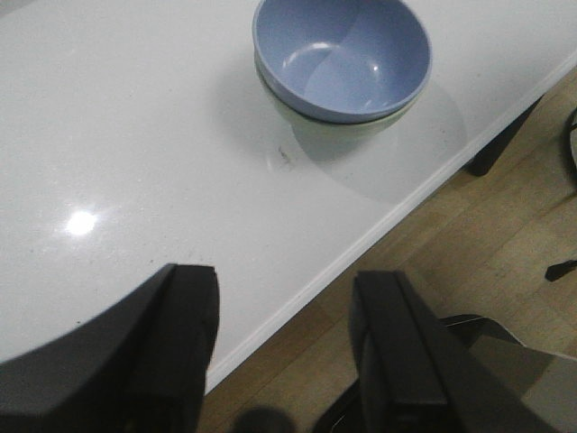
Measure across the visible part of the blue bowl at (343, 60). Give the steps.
Physical size ≈ 12.8 cm
Edges: (256, 61), (430, 61)
Size in the image = 430 - 256 = 174 px
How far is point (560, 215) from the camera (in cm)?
118.8
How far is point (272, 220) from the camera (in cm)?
34.0
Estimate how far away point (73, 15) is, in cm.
42.6
